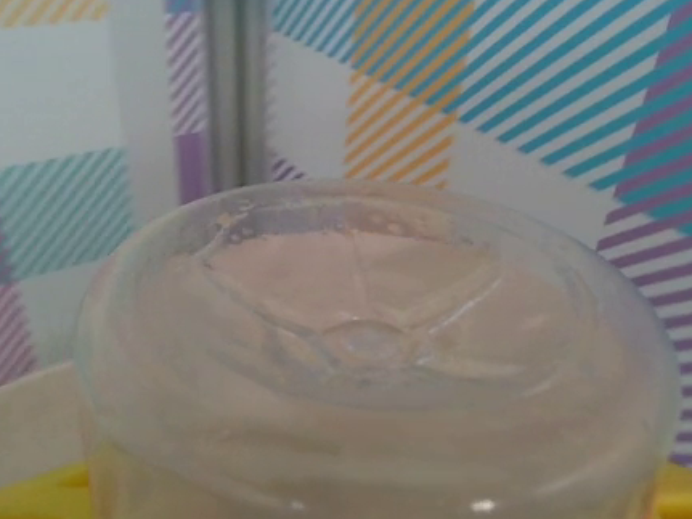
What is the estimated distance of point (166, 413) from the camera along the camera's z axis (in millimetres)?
69

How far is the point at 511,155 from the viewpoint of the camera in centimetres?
27.8

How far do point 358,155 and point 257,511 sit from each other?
0.328m

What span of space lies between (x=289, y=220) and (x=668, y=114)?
16.4cm

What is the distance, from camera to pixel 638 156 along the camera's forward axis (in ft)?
0.751

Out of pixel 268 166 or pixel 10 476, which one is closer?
pixel 10 476

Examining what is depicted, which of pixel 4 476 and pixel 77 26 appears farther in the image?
pixel 77 26

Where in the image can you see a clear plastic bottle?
[370,365]

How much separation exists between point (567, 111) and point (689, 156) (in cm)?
5.1

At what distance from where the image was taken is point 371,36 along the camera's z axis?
0.335 metres

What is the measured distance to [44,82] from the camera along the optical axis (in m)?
0.390

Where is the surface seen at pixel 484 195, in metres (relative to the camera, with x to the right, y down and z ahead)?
(0.065, -0.031, 0.300)

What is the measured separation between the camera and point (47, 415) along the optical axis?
0.324 m

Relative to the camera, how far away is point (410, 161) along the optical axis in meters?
0.337

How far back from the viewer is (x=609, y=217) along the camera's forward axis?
9.67 inches

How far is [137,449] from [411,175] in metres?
0.288

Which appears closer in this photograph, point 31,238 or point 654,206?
point 654,206

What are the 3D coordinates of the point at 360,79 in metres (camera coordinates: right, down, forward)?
(0.008, -0.102, 0.353)
